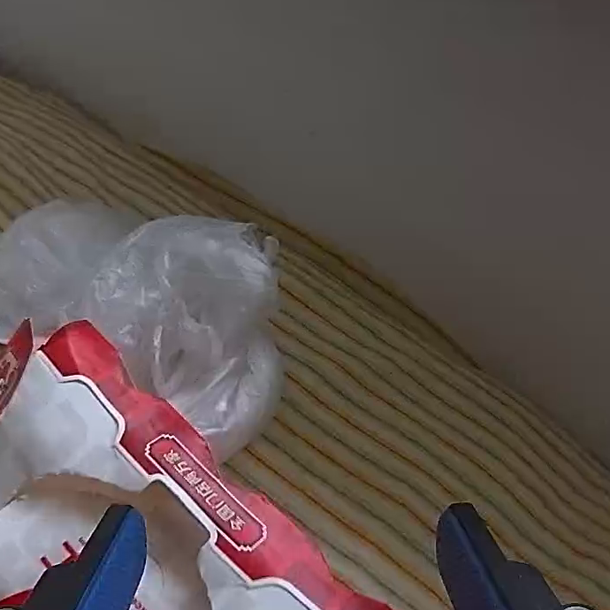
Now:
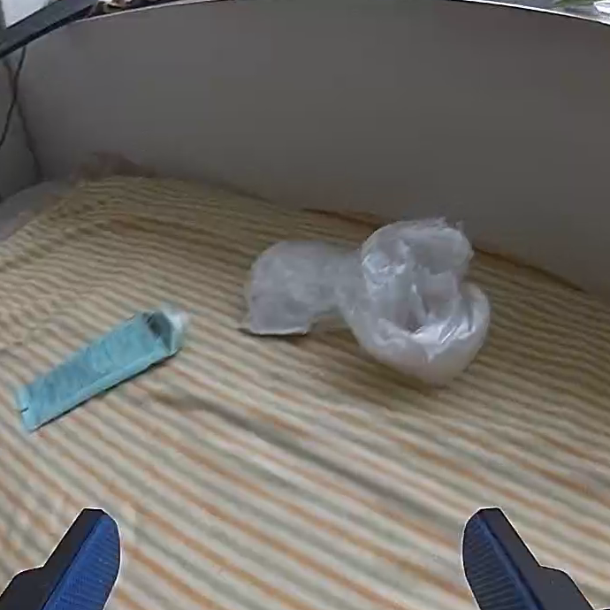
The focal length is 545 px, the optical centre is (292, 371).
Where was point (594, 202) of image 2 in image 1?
[517, 248]
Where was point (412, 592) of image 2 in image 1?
out of view
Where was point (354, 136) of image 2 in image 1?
[208, 67]
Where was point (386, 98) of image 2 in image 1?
[255, 22]
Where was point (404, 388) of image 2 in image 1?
hidden
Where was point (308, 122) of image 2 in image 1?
[159, 38]
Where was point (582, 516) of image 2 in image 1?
out of view
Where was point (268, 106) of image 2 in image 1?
[121, 10]
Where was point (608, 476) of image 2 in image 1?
out of view
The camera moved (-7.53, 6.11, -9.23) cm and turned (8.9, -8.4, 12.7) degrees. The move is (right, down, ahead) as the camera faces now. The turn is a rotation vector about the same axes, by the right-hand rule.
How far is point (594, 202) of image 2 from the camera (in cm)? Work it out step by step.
Match in image 1: (517, 248)
Lens distortion: too large to triangulate
Depth: about 27.6 cm
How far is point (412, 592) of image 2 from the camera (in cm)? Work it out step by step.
Match in image 1: out of view, so can't triangulate
Depth: about 18.8 cm
